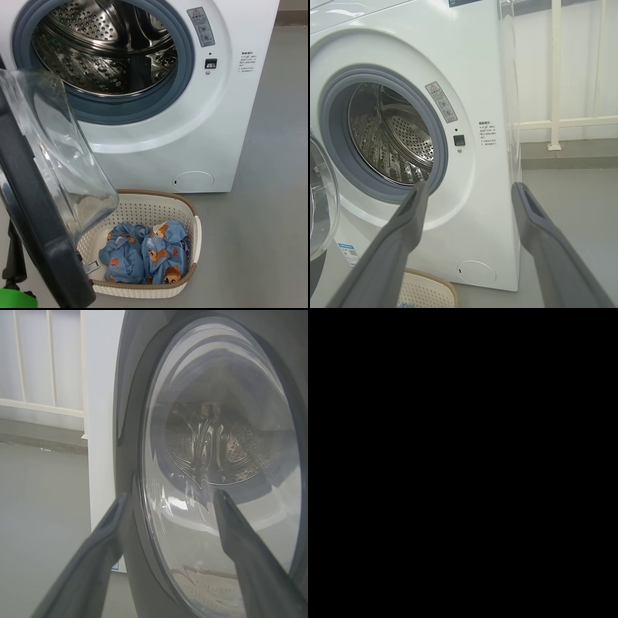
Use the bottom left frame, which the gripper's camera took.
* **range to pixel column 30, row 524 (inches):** 29.7
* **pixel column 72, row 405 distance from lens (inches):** 49.0
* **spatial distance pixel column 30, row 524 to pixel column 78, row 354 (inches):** 32.9
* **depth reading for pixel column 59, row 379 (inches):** 46.4
